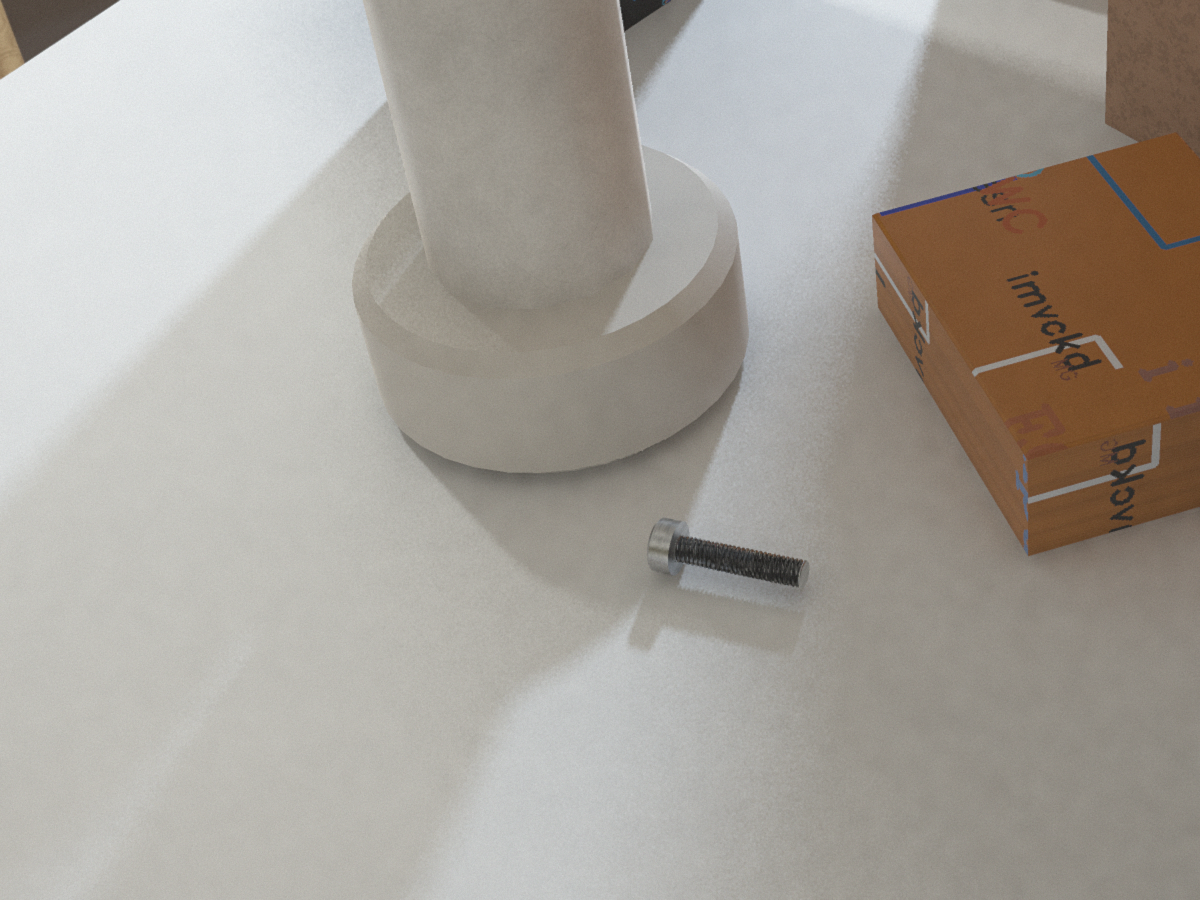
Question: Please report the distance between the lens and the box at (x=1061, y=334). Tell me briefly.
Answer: 42.2 cm, roughly.

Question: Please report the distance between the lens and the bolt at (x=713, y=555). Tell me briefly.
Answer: 41.9 cm, roughly.

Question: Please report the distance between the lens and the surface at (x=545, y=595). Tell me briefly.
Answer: 42.8 cm, roughly.

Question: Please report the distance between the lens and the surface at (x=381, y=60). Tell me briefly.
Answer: 42.1 cm, roughly.

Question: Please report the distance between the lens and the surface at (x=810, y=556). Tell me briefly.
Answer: 42.5 cm, roughly.

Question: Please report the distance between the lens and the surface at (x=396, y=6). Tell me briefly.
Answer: 40.1 cm, roughly.

